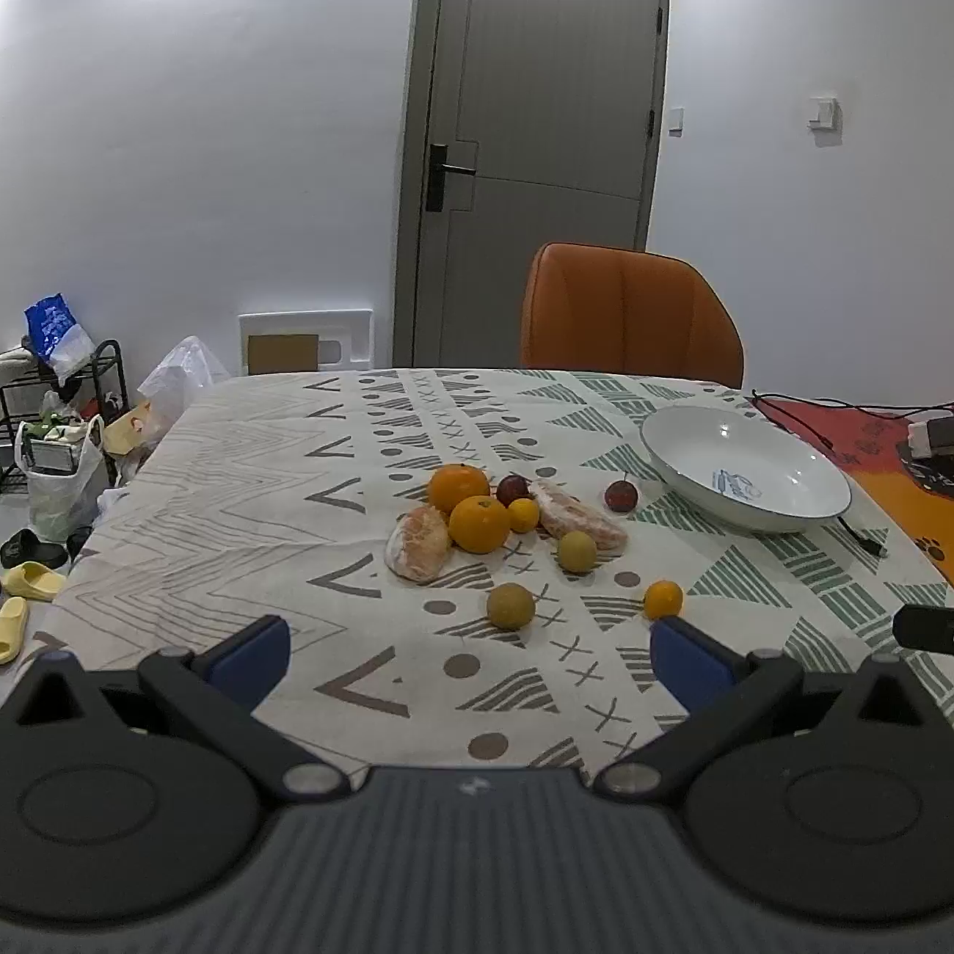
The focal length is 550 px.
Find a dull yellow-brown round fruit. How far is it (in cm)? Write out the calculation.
Pixel: (509, 604)
Opposite edges: (486, 606), (534, 606)
Span in the image = 534 - 486 = 48 px
Actual span ≈ 2.6 cm
Depth = focal length × actual span / span in the image = 550 × 2.6 / 48 = 29.8 cm
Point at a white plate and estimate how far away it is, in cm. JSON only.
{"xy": [734, 465], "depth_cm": 49.3}
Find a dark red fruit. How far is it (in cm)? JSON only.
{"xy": [619, 494], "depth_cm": 40.9}
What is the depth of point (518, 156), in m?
1.569
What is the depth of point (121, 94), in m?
1.150
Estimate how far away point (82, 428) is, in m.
1.364
